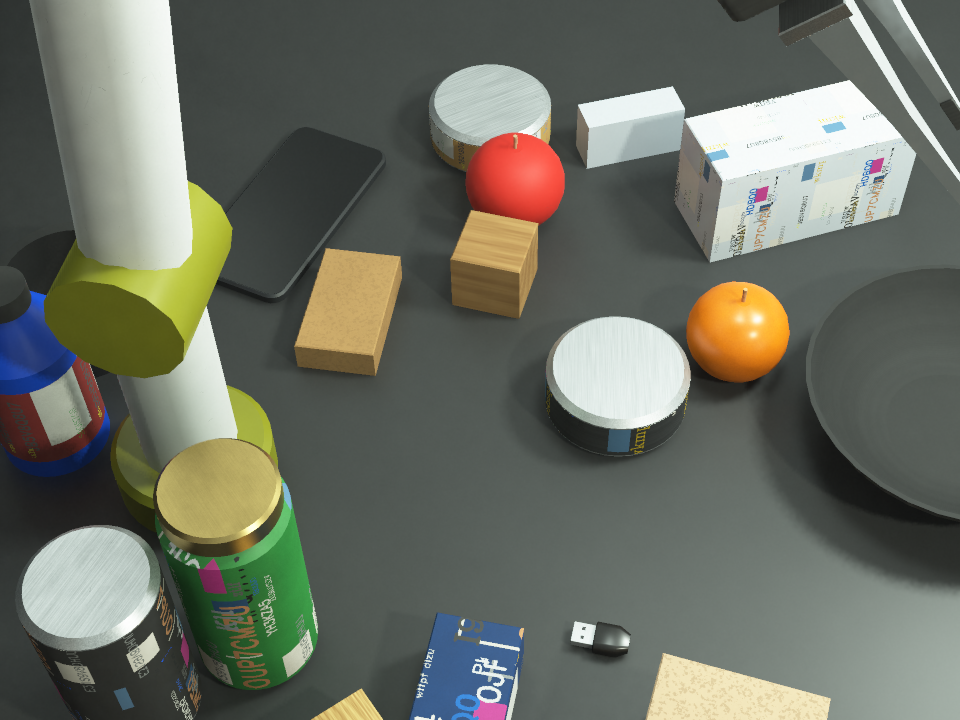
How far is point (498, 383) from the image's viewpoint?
34.59 inches

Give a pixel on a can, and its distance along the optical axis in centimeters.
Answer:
(616,386), 83.1 centimeters

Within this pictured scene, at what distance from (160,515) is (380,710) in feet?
0.57

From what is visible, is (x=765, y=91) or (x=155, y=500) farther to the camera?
(x=765, y=91)

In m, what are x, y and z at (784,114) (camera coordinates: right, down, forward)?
(0.195, -0.157, 0.918)

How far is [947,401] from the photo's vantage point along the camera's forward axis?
859 mm

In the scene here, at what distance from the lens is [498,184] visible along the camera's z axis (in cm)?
91.7

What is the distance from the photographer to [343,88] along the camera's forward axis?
3.464ft

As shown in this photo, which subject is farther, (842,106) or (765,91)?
(765,91)

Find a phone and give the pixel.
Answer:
[295,211]

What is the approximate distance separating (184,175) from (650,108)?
424 mm

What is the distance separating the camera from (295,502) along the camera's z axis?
2.710ft

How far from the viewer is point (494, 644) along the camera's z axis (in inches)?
28.62

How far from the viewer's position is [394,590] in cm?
78.8

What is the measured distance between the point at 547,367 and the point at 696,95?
0.30 m

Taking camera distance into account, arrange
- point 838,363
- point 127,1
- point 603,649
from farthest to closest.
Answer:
point 838,363, point 603,649, point 127,1

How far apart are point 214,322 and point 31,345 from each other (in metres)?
0.16

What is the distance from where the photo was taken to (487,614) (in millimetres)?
778

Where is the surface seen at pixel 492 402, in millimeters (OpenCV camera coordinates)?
(8, 26, 869)
